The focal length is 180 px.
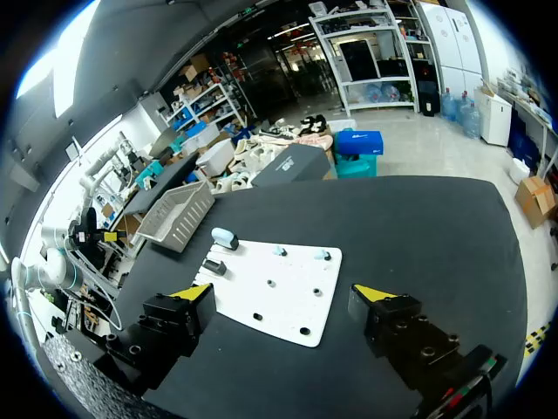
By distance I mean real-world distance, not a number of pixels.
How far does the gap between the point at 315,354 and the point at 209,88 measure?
387.9 centimetres

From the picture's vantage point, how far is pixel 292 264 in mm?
301

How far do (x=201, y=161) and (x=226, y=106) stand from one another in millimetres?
2210

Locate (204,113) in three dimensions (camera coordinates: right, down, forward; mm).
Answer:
(-1735, -2351, 3319)

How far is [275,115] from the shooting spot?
3.81 meters

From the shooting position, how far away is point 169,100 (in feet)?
11.95

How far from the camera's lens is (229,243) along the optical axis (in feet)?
1.15

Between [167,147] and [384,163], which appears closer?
[384,163]

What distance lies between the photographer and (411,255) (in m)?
0.23

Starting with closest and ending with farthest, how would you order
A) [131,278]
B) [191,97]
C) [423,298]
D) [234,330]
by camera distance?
[423,298], [234,330], [131,278], [191,97]

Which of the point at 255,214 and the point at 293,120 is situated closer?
the point at 255,214

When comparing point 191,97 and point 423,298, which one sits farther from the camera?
point 191,97

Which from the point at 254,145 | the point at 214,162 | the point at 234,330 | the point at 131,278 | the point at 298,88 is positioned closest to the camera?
the point at 234,330

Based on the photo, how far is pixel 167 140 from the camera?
10.545ft

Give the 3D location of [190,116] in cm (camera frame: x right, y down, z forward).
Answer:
(-215.7, -240.0, 342.2)

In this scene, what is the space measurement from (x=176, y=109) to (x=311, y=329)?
16.793 ft

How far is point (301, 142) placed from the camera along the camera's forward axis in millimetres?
1008

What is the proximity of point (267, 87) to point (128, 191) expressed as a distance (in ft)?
12.88

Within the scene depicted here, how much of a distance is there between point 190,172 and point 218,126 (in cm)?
264.1

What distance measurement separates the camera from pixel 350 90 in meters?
2.31

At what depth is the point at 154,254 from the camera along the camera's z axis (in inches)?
21.72

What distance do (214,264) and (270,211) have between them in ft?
0.58

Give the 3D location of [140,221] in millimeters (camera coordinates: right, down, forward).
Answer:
(-1921, 28, 1950)
